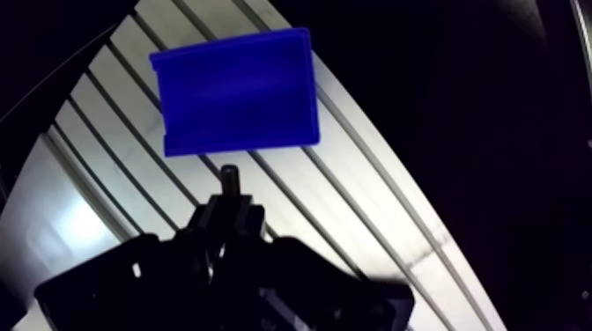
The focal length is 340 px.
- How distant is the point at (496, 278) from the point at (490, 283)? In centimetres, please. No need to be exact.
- I get 4 centimetres.
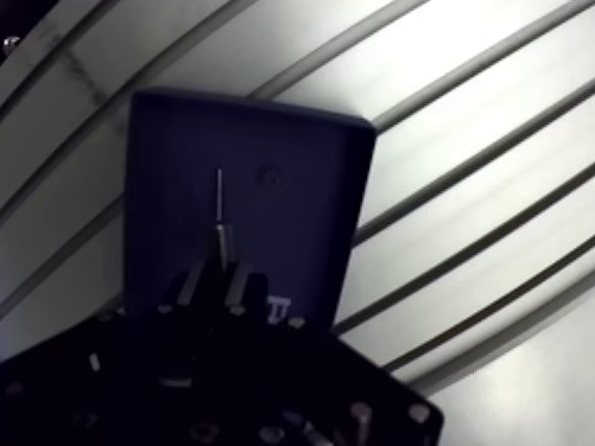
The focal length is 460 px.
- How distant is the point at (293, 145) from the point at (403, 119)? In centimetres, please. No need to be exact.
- I get 6 centimetres.
